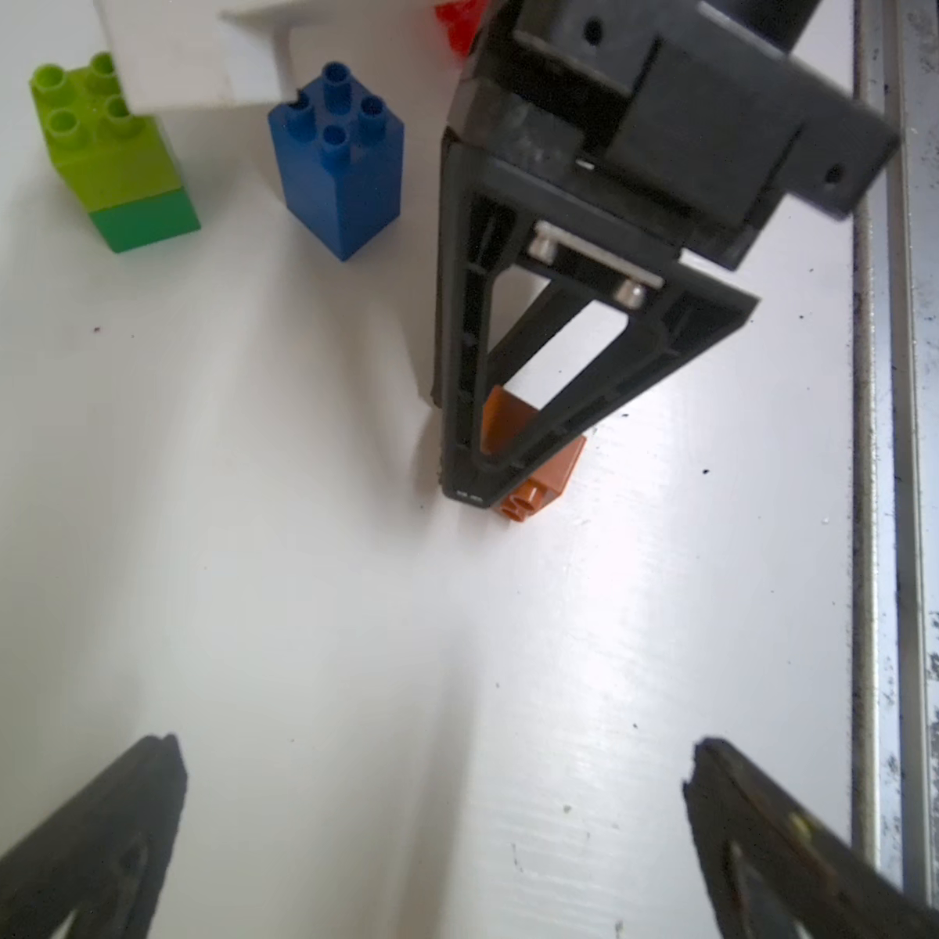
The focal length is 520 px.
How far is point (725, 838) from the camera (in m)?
0.08
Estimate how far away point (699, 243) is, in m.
0.10
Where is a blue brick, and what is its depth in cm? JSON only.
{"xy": [336, 134], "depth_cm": 16.5}
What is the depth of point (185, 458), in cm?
17.4
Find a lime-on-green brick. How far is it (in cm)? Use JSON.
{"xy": [111, 158], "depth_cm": 15.8}
